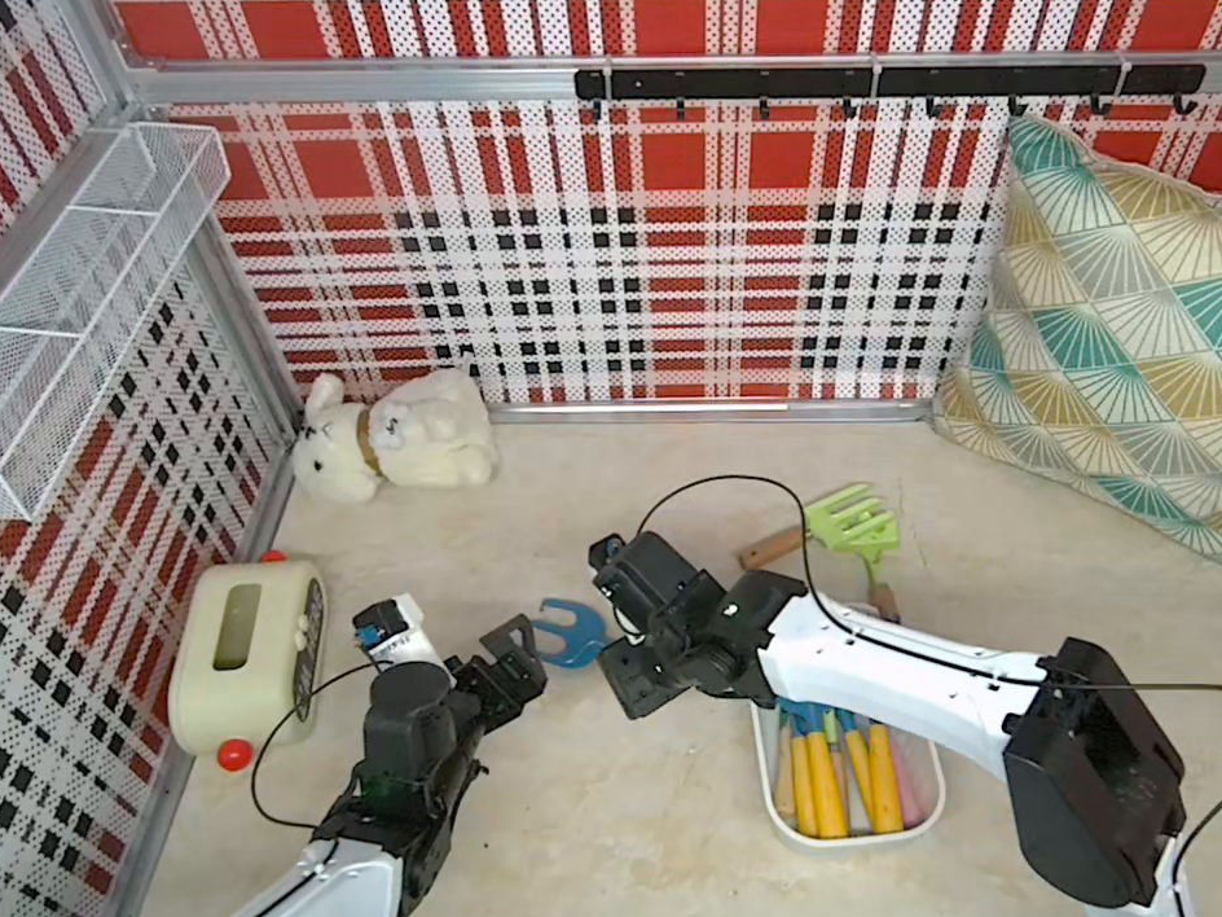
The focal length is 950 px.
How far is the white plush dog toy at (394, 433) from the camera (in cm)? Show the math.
Edge pixels: (393, 380), (396, 486)
Real span ≈ 12.6 cm
Apparent span = √((396 − 393)² + (486 − 380)²) = 106 px
Distance from the camera = focal length × real span / apparent span = 950 × 12.6 / 106 = 112.9 cm
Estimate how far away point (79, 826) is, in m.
0.859
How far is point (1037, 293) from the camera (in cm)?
99.3
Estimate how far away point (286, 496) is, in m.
1.163
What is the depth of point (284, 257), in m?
1.105
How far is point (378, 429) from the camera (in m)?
1.086
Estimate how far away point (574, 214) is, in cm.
107.0
